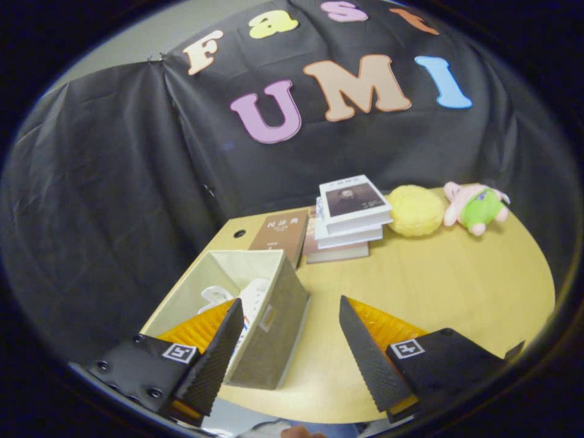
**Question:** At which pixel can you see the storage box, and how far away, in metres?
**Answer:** [271, 328], 0.236 metres

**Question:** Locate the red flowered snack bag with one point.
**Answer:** not in view

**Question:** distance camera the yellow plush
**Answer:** 0.428 metres

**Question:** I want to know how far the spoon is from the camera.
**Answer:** no spoon in view

